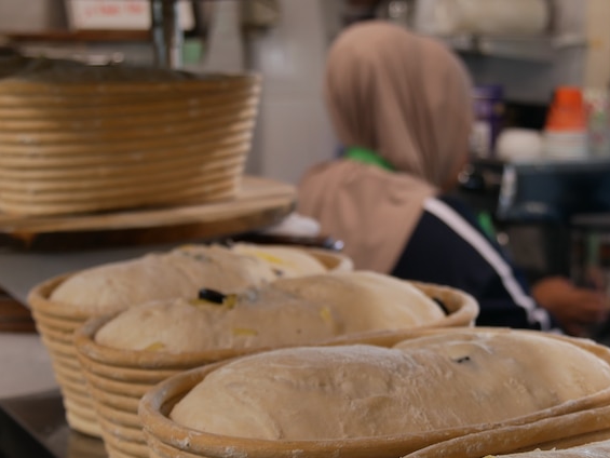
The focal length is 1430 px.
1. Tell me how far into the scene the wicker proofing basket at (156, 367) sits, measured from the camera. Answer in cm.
80.7 cm or so.
